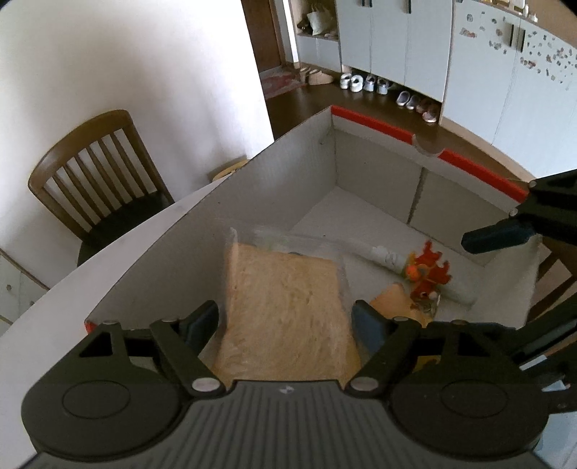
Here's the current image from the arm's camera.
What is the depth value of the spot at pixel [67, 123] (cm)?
60.3
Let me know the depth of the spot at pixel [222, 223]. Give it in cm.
20.5
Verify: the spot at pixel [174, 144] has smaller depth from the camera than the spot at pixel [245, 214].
No
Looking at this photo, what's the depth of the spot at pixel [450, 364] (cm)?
6.0
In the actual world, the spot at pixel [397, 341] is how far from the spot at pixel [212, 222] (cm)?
15.5
